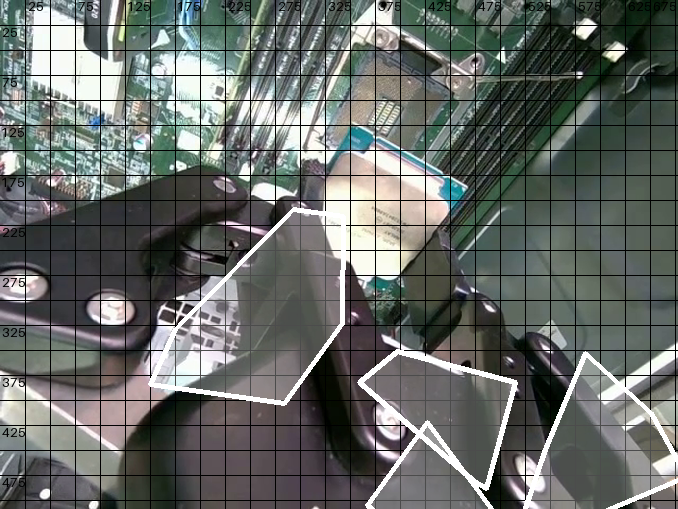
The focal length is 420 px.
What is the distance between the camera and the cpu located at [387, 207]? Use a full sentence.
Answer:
The scene depth at the cpu located at [387, 207] is 14 centimetres.
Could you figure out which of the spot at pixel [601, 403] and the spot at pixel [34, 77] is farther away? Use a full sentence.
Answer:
Of the spot at pixel [601, 403] and the spot at pixel [34, 77], the one farther from the camera is the spot at pixel [34, 77].
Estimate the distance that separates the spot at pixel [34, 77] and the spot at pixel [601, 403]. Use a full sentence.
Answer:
The Euclidean distance from the spot at pixel [34, 77] to the spot at pixel [601, 403] measures 29 centimetres.
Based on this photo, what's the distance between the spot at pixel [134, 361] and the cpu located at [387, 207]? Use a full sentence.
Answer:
distance from the spot at pixel [134, 361] to the cpu located at [387, 207] is roughly 10 centimetres
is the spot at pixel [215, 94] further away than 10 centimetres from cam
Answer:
Yes.
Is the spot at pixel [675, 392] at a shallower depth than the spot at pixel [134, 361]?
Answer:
No.
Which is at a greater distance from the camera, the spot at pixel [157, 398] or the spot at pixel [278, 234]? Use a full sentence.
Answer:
Measured from the camera, the farther of the spot at pixel [157, 398] and the spot at pixel [278, 234] is the spot at pixel [278, 234].
